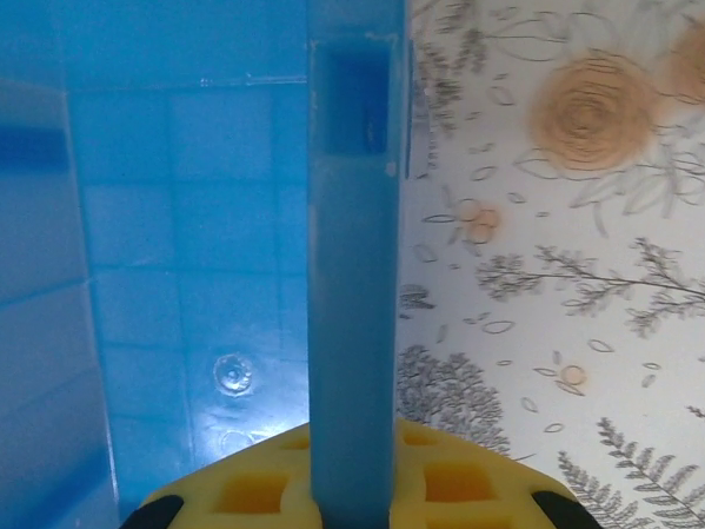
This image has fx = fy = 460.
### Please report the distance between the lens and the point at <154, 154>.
I'd estimate 17.6cm.

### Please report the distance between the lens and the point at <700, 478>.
I'd estimate 16.1cm.

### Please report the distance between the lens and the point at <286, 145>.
I'd estimate 16.8cm.

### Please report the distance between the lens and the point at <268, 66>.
I'd estimate 16.3cm.

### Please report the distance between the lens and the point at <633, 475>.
I'd estimate 16.7cm.

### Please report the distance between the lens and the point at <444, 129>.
I'd estimate 17.1cm.

